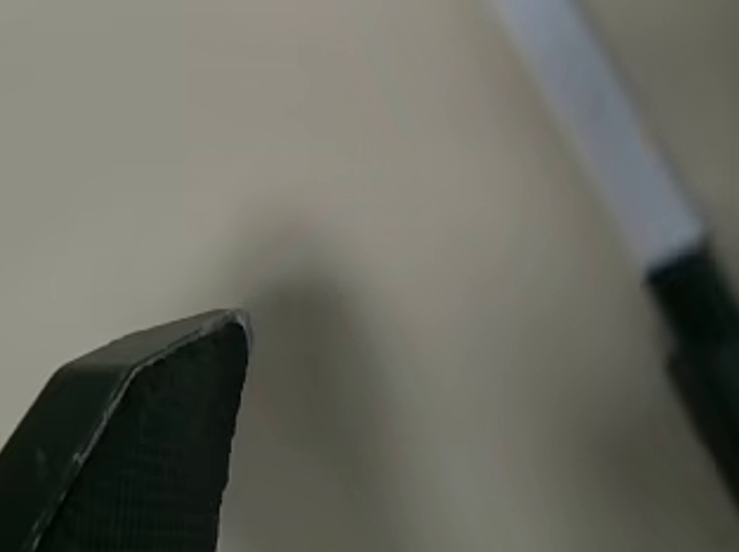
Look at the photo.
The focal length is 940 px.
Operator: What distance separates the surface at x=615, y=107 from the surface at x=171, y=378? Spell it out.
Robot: seven centimetres
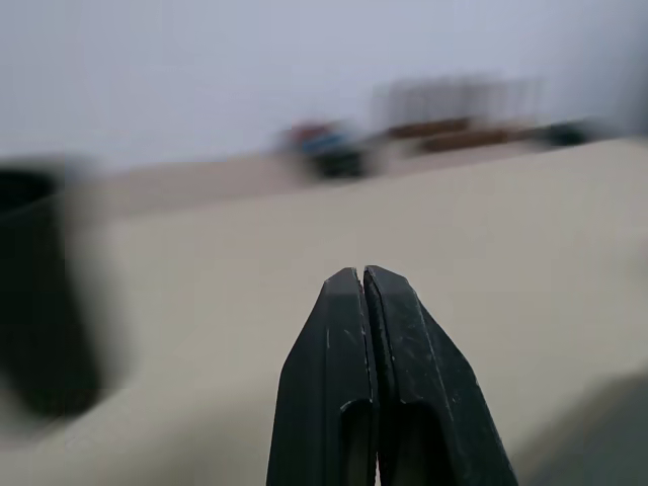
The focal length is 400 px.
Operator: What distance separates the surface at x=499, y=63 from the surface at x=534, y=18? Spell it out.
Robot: ten centimetres
